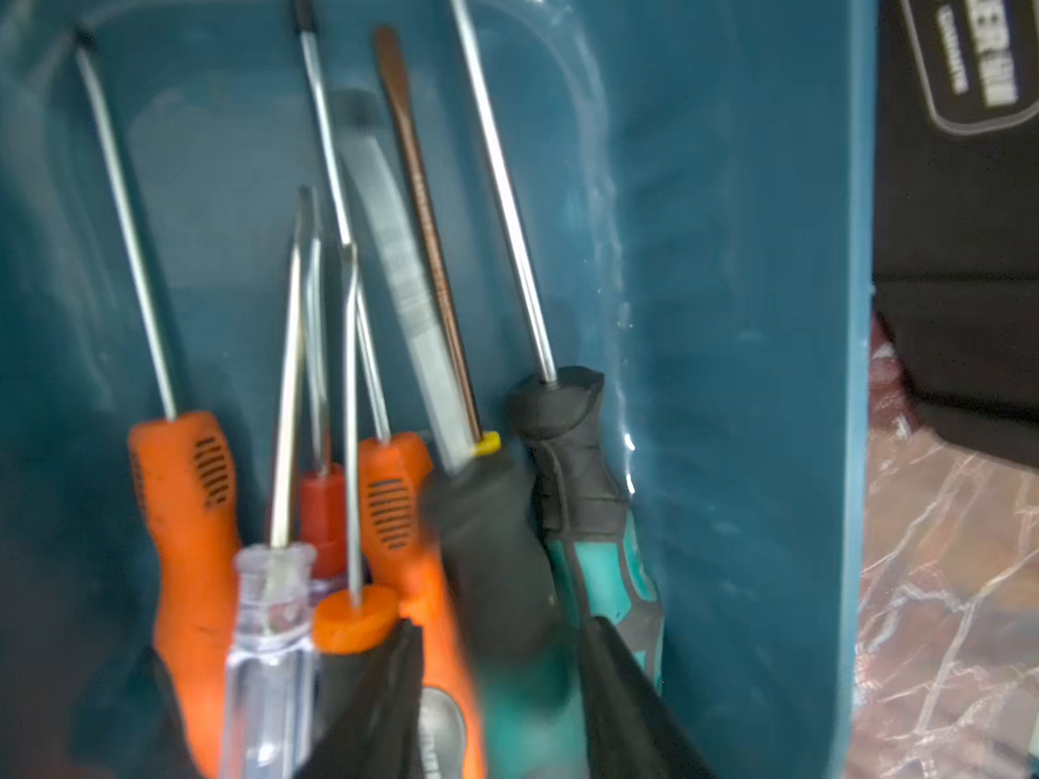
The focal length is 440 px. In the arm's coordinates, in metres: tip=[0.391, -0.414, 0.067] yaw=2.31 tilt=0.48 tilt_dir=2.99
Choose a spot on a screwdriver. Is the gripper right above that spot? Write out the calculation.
Screwdriver: pixel (178, 447)
Spot straight below the gripper: (485, 610)
Offset right in the picture: about -0.061 m
Offset up in the picture: about 0.038 m
Picture right, in the arm's axes = (cos(yaw), sin(yaw)) = (cos(2.31), sin(2.31)) = (-0.674, 0.739)
Picture up, in the arm's axes = (-sin(yaw), cos(yaw)) = (-0.739, -0.674)
Move = offset right * picture right + offset up * picture up = -0.061 * (-0.674, 0.739) + 0.038 * (-0.739, -0.674) = (0.013, -0.071) m
Goal = tip + move = (0.391, -0.414) + (0.013, -0.071) = (0.404, -0.485) m
Distance to move = sqrt(0.013^2 + (-0.071)^2) = 0.072 m
Lined up (within 0.02 m)? 0.072 >= 0.02, so no
